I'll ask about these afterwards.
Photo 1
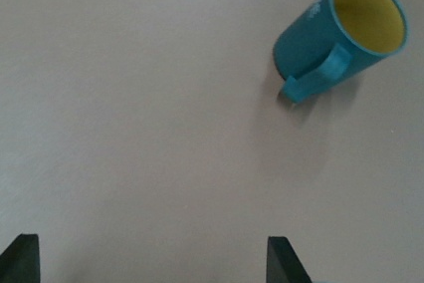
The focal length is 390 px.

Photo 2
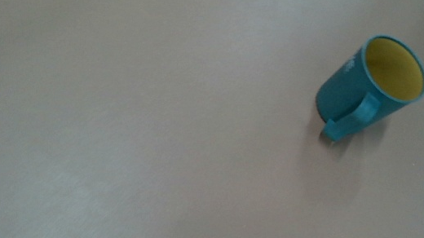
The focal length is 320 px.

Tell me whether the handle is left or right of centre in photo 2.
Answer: right
